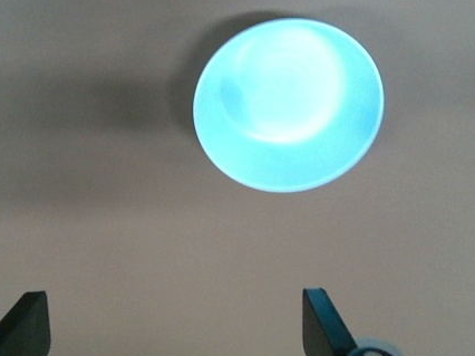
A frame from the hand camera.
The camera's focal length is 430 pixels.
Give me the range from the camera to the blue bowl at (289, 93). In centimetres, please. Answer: 30.8
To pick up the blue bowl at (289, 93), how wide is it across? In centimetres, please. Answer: 11.9
